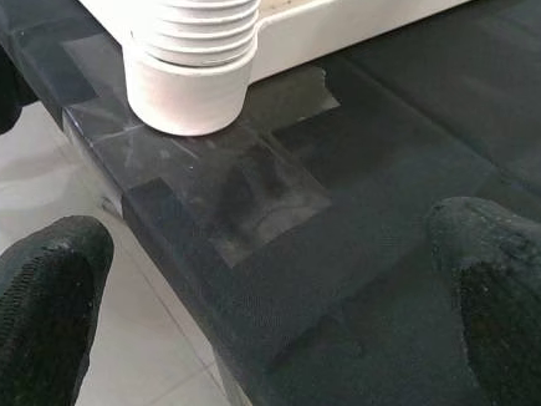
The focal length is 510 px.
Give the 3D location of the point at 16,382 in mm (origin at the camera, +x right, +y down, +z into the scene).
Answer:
(-32, 23, 62)

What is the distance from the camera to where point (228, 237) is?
0.720 feet

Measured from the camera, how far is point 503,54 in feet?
1.133

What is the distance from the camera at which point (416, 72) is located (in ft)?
1.037

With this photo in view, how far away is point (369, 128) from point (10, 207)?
917mm

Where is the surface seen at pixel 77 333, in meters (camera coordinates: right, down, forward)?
(-0.031, 0.021, 0.080)

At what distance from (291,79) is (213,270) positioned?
13.5cm

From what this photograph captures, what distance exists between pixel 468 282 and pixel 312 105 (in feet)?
0.685

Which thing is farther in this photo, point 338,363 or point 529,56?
point 529,56

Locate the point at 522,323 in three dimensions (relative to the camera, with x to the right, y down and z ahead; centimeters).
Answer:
(3.5, 1.7, 7.3)

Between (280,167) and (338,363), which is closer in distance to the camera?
(338,363)

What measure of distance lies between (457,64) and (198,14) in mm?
198

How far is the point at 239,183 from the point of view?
239 millimetres

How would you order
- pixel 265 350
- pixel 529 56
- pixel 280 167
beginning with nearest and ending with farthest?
pixel 265 350, pixel 280 167, pixel 529 56

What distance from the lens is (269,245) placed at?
0.721 ft

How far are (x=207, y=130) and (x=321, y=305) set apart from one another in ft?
0.346

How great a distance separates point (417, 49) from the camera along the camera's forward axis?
1.090 ft

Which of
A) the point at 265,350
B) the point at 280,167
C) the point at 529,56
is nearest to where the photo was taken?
the point at 265,350

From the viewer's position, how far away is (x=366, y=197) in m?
0.245

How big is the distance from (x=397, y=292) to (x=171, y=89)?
13.3 cm

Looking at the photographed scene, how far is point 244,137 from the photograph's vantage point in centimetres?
25.8

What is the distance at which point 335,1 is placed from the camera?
0.277 m

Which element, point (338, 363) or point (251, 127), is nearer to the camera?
point (338, 363)
